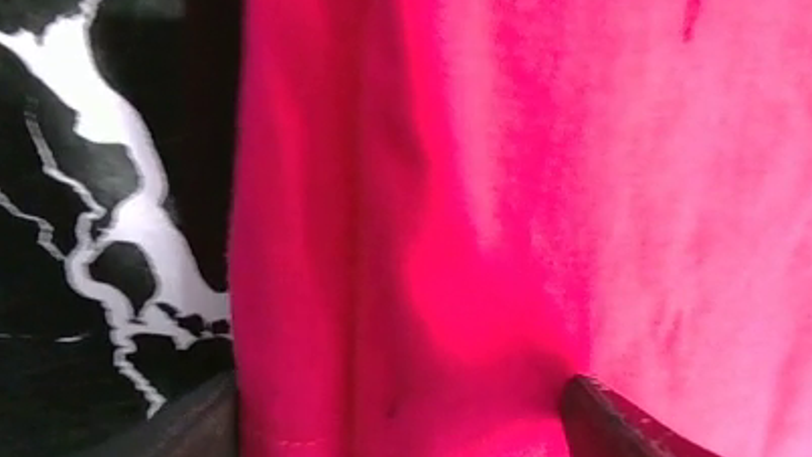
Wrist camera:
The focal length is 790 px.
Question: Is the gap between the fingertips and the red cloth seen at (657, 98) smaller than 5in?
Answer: yep

